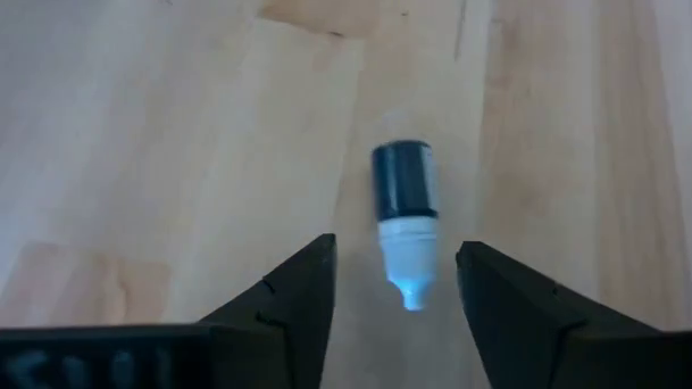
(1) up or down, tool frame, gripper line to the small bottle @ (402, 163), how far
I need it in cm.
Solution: 2.4 centimetres up
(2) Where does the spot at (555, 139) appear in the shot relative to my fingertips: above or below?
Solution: above
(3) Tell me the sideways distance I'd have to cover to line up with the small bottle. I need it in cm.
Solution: 0.1 centimetres right
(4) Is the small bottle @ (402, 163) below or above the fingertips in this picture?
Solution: above
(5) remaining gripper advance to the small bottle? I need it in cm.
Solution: approx. 1.3 centimetres
